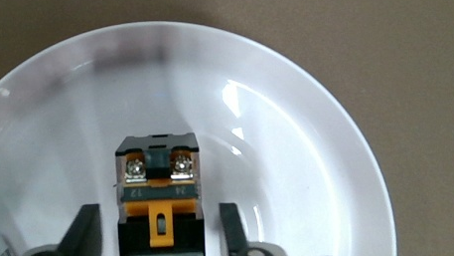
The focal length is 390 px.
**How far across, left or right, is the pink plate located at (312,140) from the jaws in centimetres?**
Best guess: 6.3 centimeters to the right.

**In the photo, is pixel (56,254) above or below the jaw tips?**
In the photo, pixel (56,254) is below the jaw tips.

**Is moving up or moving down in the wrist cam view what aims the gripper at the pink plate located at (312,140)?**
Move up in the image.

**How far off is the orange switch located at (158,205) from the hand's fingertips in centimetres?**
4.0 centimeters in a straight line.

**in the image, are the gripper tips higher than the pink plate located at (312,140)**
No.

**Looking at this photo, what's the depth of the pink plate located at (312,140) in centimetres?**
15.7 centimeters.

